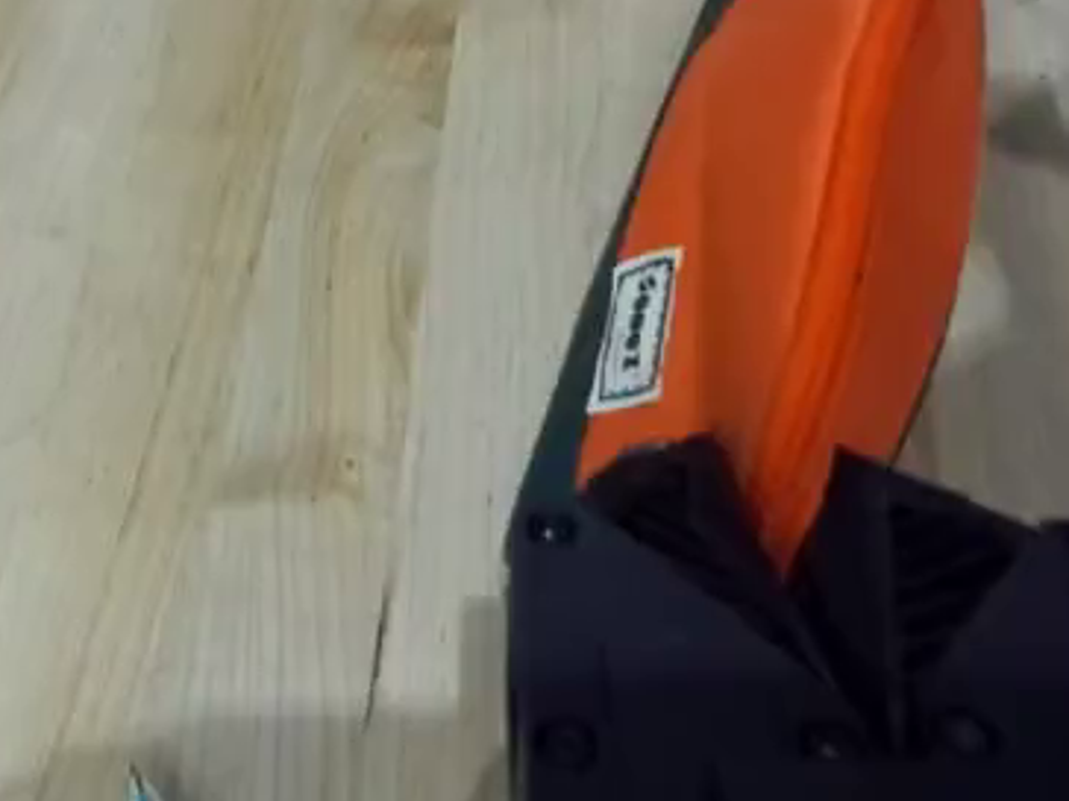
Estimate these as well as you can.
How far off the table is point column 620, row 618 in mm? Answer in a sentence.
Its height is 140 mm.
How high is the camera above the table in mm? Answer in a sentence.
The camera is at 252 mm.
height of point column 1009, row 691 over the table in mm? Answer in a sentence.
It's 146 mm up.
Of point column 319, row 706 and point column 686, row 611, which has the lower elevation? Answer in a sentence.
It's point column 319, row 706.
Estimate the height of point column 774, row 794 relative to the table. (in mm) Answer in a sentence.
It's 160 mm up.
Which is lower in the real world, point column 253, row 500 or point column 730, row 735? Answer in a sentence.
Point column 253, row 500 is lower.
